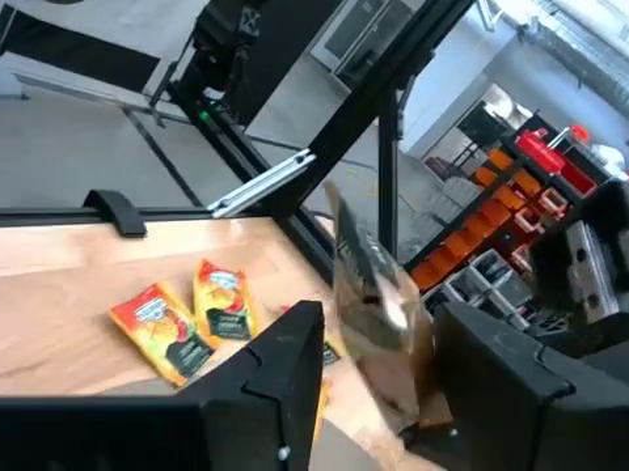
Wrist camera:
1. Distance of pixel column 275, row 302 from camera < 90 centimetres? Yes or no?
Yes.
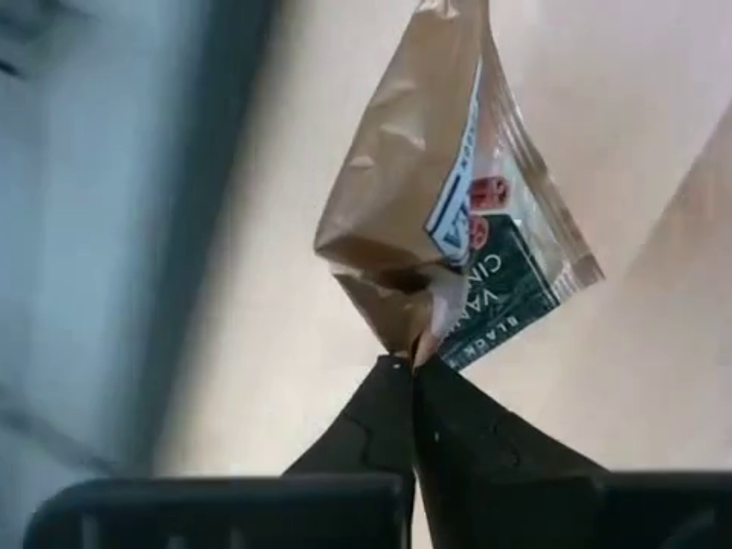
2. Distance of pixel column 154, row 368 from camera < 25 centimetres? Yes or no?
Yes.
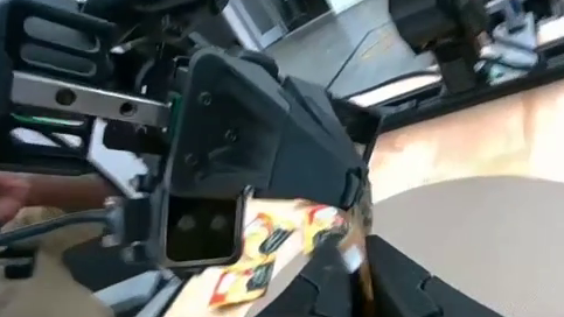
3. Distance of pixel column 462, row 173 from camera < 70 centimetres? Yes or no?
Yes.
